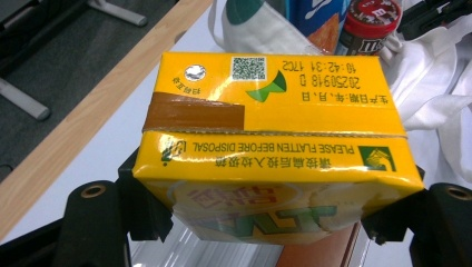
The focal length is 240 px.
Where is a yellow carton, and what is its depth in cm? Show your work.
Position in the image: (274, 156)
Edge pixels: (141, 145), (409, 152)
Apparent span = √((409 - 141)² + (152 - 145)²) = 268 px
True span ≈ 7.4 cm
Distance = focal length · true span / apparent span = 240 · 7.4 / 268 = 6.6 cm
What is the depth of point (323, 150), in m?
0.065
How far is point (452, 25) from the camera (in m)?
0.302
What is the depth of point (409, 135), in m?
0.290
